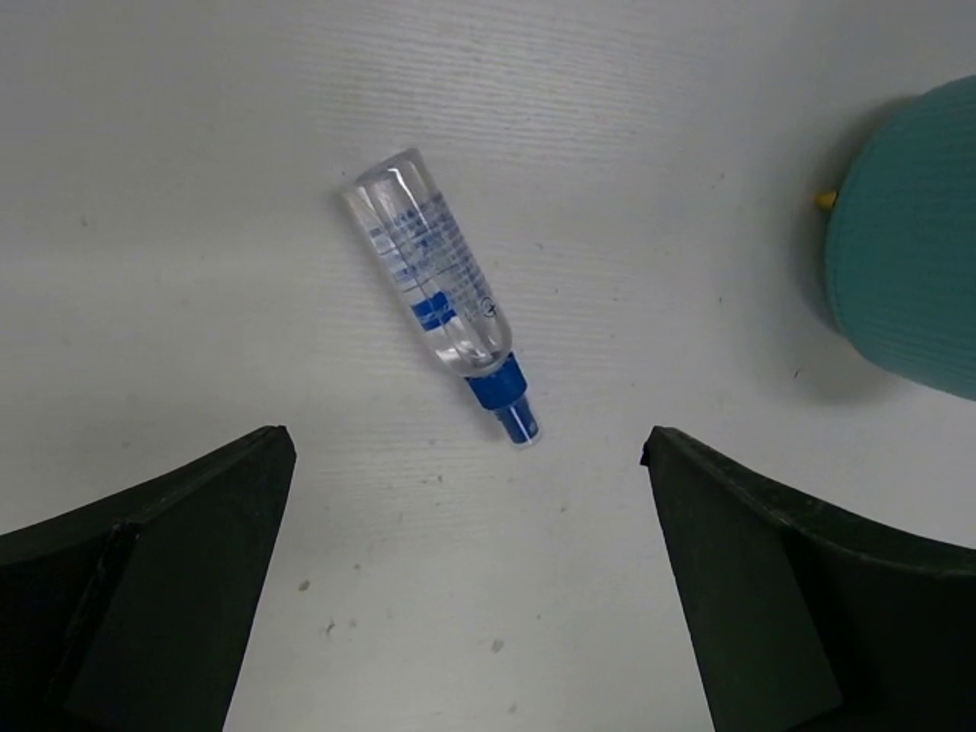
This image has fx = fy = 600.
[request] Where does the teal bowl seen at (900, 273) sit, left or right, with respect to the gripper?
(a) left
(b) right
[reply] b
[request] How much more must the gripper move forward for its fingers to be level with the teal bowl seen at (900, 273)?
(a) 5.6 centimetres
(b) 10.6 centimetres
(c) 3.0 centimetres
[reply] b
